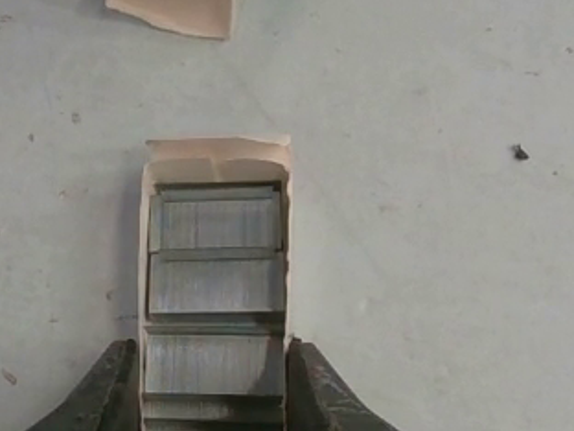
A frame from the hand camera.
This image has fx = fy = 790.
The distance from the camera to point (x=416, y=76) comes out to 7.1 inches.
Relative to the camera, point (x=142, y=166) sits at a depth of 6.7 inches.
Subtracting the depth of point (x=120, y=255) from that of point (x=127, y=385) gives -1.9 inches.
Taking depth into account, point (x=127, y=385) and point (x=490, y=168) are 3.7 inches apart.
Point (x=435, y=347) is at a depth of 6.1 inches.
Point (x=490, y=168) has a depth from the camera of 6.8 inches.
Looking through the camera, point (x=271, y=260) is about 6.1 inches away.
